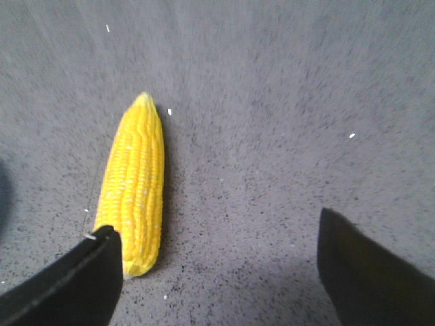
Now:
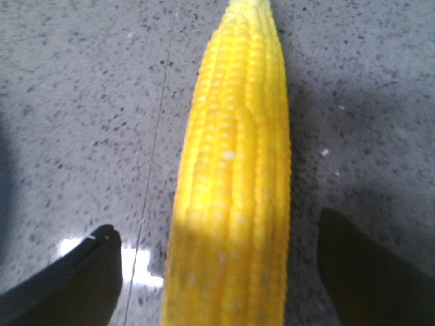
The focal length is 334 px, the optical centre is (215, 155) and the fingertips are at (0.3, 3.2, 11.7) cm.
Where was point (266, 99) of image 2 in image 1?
[147, 129]
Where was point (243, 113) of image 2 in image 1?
[135, 132]
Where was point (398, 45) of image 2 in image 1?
[220, 117]
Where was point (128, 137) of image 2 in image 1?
[82, 170]
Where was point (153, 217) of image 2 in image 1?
[94, 207]
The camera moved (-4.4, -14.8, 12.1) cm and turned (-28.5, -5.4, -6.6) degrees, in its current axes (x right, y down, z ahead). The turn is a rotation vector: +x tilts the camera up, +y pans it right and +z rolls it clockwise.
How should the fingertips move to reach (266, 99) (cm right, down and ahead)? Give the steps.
Same point in image 1: (147, 129)
Lens distortion: small
Corrected for the turn = (147, 129) rotated by (28.5, 5.4, 6.6) degrees = (185, -67)
Shift in y = -67 - 99 = -166 px
Pixels from centre = -67 - 155 = -222 px
Depth = (focal length * move down - pixels from centre * move ahead) / shift = (334 * (-14.8) - (-222) * 12.1) / (-166) = (-4943.2 - (-2686.2)) / (-166) = -2257 / (-166) = 13.6 cm
Right of the camera = (x - centre x) * depth / focal length = (266 - 215) * 13.6 / 334 = 2.1 cm
Down from the camera = (y - centre y) * depth / focal length = (99 - 155) * 13.6 / 334 = -2.3 cm
From the fingertips = (right, down, depth) - fingertips = (2.1, -2.3, 13.6) - (0.3, 3.2, 11.7) = (1.8, -5.5, 1.9) cm
Is that point where the fingertips would close? no
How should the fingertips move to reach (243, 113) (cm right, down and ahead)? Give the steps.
Same point in image 1: (135, 132)
Lens distortion: small
Corrected for the turn = (135, 132) rotated by (28.5, 5.4, 6.6) degrees = (171, -64)
Shift in y = -64 - 113 = -177 px
Pixels from centre = -64 - 155 = -219 px
Depth = (focal length * move down - pixels from centre * move ahead) / shift = (334 * (-14.8) - (-219) * 12.1) / (-177) = (-4943.2 - (-2649.9)) / (-177) = -2293.3 / (-177) = 13.0 cm
Right of the camera = (x - centre x) * depth / focal length = (243 - 215) * 13.0 / 334 = 1.1 cm
Down from the camera = (y - centre y) * depth / focal length = (113 - 155) * 13.0 / 334 = -1.6 cm
From the fingertips = (right, down, depth) - fingertips = (1.1, -1.6, 13.0) - (0.3, 3.2, 11.7) = (0.8, -4.8, 1.3) cm
Is that point where the fingertips would close? no
